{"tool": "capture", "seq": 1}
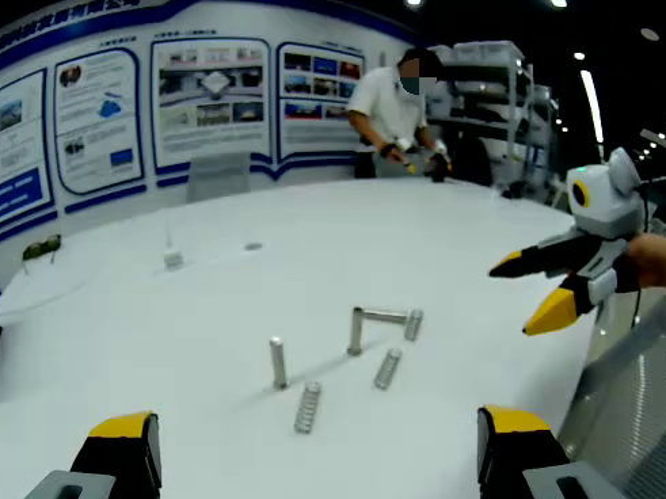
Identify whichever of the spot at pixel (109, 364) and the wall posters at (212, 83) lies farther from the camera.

the wall posters at (212, 83)

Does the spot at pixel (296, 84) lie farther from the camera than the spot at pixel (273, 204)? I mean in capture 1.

yes

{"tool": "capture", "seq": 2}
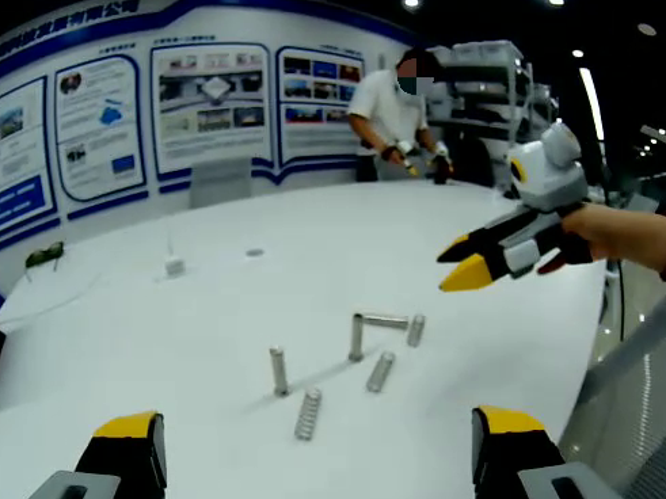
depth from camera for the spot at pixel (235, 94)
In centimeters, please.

196 centimetres

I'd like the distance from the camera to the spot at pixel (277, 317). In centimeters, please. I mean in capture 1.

37 centimetres

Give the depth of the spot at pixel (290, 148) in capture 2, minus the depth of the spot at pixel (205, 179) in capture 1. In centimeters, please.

69 centimetres

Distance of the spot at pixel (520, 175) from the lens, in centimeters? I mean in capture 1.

202 centimetres

